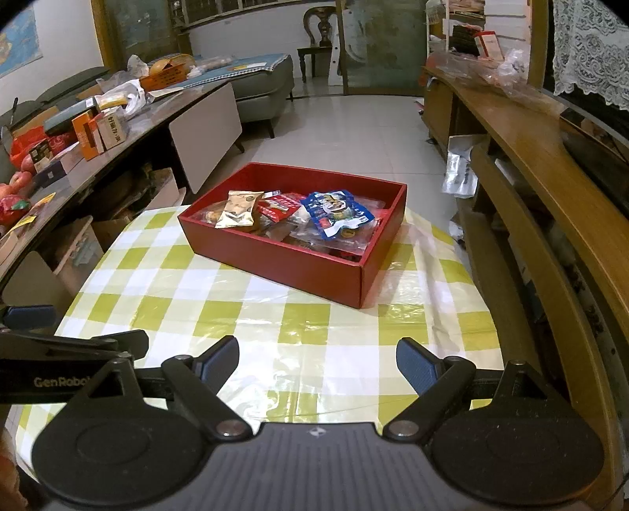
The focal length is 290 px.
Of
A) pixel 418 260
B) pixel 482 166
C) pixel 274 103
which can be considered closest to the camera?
pixel 418 260

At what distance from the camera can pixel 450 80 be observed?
2.478 ft

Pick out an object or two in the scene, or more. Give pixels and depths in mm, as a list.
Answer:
- blue packet [336,212]: 346 mm
- gold packet [240,208]: 368 mm

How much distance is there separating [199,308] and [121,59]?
305.3cm

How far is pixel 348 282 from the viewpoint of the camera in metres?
0.307

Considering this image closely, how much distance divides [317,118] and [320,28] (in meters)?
1.968

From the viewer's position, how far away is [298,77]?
2780 millimetres

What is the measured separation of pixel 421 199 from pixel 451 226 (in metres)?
0.166

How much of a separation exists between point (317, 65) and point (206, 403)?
3545 mm

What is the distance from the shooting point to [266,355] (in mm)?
306

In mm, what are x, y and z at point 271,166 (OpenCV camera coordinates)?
(-81, -184, 478)

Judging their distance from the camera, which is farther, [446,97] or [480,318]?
[446,97]

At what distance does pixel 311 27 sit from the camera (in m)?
2.464

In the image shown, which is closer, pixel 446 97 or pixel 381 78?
pixel 446 97

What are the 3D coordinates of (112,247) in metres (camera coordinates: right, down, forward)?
(-0.415, -0.050, 0.485)

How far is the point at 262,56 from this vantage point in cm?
156.8

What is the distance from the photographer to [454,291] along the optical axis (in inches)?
14.18

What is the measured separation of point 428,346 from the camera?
0.947 feet
